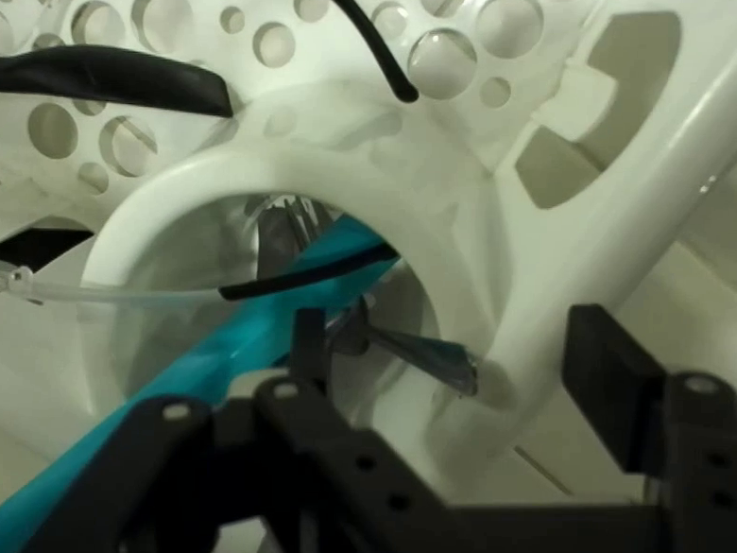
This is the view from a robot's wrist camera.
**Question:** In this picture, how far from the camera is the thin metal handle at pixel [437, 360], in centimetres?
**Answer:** The camera is 18.6 cm from the thin metal handle at pixel [437, 360].

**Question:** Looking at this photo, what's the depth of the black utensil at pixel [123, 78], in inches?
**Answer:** It's about 9.0 in away.

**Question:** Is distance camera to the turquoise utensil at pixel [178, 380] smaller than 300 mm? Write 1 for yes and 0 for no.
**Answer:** 1

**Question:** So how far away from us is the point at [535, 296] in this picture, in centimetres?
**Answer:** 18.0 cm.

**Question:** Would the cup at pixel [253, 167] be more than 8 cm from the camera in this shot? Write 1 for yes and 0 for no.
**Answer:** 1

